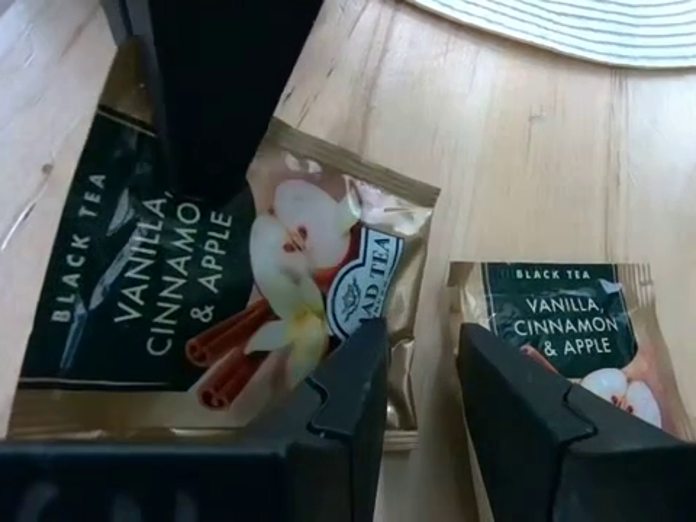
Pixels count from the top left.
Tell me the distance from the viewpoint to point (12, 355).
1: 0.08 m
2: 0.04 m
Answer: 1
Work out how far point (680, 193) is from the camera's viewpoint.
1: 0.07 m
2: 0.04 m
3: 0.02 m
4: 0.11 m
Answer: 4
Let me know the depth of point (679, 371).
1: 0.06 m
2: 0.09 m
Answer: 2
More than 0.1 m between the camera and point (538, 387)?
1: No
2: Yes
Answer: 1
Find the depth of point (2, 94).
1: 0.06 m
2: 0.09 m
Answer: 2
Camera-to-point (548, 483) range?
1: 0.06 m
2: 0.03 m
Answer: 1
